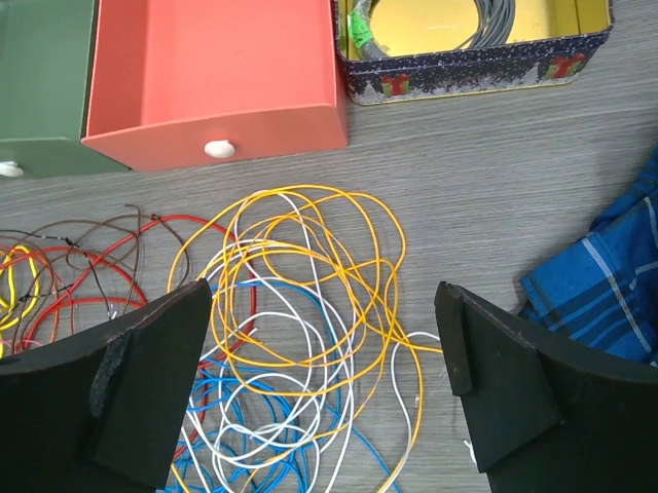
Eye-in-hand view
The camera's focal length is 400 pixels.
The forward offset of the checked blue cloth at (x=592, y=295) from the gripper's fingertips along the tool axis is 4.6 cm.
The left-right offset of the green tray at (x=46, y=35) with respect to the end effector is 27.8 cm to the left.
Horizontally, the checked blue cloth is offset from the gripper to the right.
